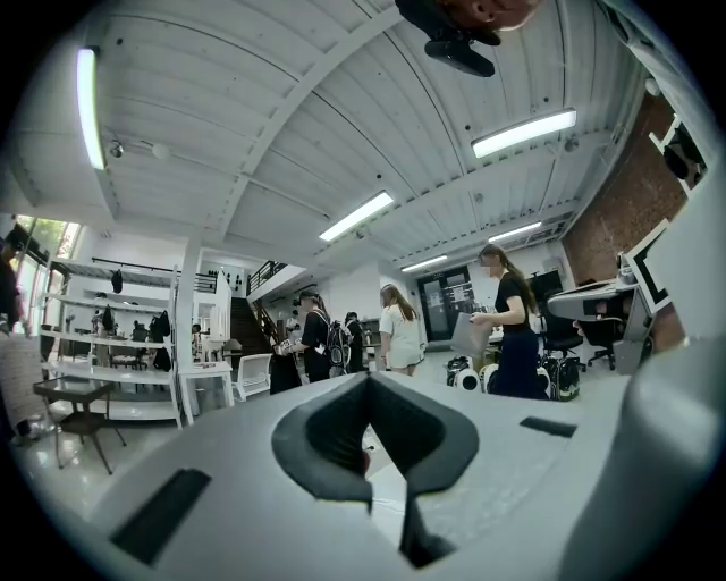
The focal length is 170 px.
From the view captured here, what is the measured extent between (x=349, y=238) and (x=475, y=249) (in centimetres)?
361.4

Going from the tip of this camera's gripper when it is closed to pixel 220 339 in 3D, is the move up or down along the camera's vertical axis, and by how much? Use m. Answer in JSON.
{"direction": "down", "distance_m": 1.213}

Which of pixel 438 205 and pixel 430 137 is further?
pixel 438 205

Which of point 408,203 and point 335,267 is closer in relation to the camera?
point 408,203

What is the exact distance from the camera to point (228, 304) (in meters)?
3.884

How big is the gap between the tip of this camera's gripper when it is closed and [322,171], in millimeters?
2271

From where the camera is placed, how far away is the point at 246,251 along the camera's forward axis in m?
2.717

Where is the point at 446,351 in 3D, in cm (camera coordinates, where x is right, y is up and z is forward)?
(257.2, -196.9, 498.4)

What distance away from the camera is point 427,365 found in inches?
149.15

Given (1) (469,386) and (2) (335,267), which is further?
(2) (335,267)

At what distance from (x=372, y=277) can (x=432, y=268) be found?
2.535 metres

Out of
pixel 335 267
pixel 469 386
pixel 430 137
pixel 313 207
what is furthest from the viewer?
pixel 335 267

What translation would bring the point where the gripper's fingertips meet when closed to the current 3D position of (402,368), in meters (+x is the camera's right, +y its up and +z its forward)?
(0.372, -0.761, 1.546)

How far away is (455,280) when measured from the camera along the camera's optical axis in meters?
5.446

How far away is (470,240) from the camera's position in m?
3.736

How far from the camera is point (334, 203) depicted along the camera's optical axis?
2372mm

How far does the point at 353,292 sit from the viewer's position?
15.315ft

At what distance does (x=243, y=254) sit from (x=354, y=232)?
2112 mm

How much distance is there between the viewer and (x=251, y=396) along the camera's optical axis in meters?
1.662

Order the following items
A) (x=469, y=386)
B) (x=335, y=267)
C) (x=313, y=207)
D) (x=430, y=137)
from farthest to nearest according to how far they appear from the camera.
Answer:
(x=335, y=267) > (x=313, y=207) > (x=469, y=386) > (x=430, y=137)

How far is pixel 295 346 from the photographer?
5.073 feet

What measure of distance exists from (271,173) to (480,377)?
11.566 feet

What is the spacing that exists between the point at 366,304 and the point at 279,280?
106.00 inches

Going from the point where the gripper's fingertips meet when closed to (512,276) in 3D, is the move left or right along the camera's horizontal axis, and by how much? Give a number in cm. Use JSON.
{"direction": "right", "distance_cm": 94.3}

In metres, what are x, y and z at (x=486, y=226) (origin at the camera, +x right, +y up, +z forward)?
(2.810, 1.466, 3.388)

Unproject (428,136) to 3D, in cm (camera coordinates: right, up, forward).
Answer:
(66.9, 162.4, 140.8)

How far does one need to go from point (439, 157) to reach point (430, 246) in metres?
2.735
